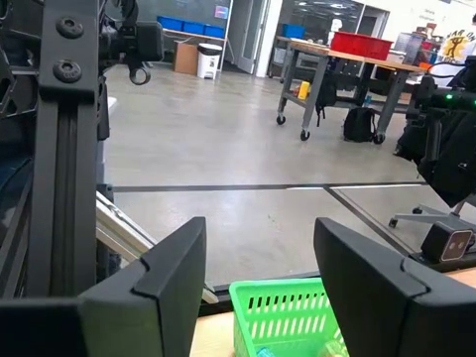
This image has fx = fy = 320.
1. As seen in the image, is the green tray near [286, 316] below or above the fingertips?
below
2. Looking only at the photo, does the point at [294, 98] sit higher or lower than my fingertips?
higher
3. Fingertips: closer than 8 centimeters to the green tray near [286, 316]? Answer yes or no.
no
